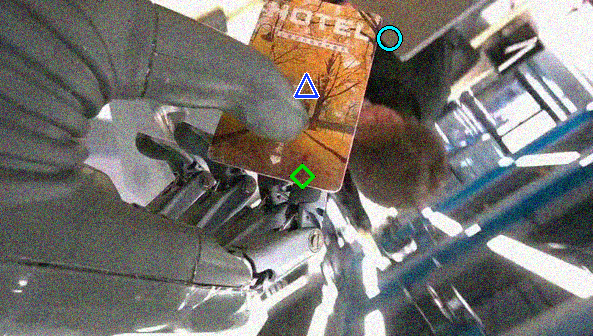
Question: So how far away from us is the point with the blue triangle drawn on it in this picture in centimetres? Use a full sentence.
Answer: The z-distance from the camera to the point with the blue triangle drawn on it is 13 centimetres.

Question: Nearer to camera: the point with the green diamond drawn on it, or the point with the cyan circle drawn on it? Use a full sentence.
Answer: The nearer to the camera, of the point with the green diamond drawn on it and the point with the cyan circle drawn on it, is the point with the green diamond drawn on it.

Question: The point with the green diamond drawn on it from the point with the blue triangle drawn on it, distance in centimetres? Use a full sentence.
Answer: The segment joining the point with the green diamond drawn on it and the point with the blue triangle drawn on it has a length of 4 centimetres.

